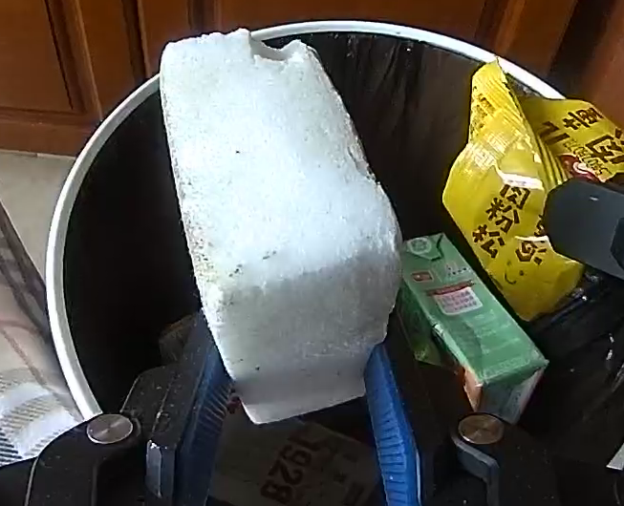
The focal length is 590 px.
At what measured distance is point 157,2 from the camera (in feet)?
1.80

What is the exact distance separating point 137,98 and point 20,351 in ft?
0.31

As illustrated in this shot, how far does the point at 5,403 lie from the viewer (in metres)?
0.15

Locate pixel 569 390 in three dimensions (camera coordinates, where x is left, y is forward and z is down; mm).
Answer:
(-97, 207, 55)

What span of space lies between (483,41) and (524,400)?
46.5 centimetres

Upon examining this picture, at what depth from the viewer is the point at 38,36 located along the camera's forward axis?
0.58 m

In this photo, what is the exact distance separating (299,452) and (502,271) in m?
0.12

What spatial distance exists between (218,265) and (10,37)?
0.66 m

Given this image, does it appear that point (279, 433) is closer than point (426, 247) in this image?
Yes

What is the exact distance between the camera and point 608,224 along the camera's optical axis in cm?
11.7

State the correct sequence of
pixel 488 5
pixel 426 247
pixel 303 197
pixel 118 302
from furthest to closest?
pixel 488 5 → pixel 426 247 → pixel 118 302 → pixel 303 197

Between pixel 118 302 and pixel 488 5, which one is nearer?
pixel 118 302

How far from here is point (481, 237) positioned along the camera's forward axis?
6.19 inches

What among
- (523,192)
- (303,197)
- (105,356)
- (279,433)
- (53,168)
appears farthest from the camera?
(53,168)

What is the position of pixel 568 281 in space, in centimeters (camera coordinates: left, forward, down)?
(-6.6, 14.4, 0.9)

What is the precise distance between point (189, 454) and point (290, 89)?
0.181 feet

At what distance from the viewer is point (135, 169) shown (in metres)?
0.20

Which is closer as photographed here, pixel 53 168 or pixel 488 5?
pixel 488 5

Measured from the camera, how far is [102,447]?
7.5 centimetres

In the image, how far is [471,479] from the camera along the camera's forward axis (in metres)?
0.08

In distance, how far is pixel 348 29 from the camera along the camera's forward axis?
0.23 meters

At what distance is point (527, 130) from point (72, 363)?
0.13m

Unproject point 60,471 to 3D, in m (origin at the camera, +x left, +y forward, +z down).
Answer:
(0.032, 0.070, 0.030)
